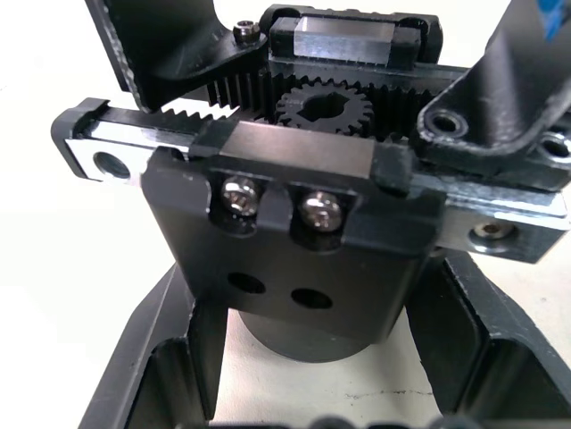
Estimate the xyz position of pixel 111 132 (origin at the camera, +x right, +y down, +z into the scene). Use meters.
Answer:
(-0.030, -0.014, 0.061)

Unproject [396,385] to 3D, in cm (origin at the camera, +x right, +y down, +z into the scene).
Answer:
(2.9, 4.5, 9.1)

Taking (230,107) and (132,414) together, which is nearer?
(132,414)

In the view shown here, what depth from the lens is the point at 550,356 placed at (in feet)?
0.18

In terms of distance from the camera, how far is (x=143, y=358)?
5.7cm

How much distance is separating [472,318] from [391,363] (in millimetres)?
40

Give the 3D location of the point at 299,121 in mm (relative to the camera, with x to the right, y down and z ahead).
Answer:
(3, -16, 62)

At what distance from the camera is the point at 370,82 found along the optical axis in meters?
0.07

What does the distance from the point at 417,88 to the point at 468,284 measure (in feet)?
0.12

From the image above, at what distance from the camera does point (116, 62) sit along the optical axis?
2.56 inches

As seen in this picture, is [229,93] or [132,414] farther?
[229,93]

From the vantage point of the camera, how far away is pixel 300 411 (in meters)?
0.09

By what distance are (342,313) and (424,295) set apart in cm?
2.8

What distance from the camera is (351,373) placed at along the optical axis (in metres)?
0.09

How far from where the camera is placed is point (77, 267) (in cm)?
11.2

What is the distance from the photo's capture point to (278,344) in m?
0.09

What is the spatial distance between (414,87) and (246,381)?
0.270 feet

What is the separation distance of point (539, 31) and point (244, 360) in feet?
0.32

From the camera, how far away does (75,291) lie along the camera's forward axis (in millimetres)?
108
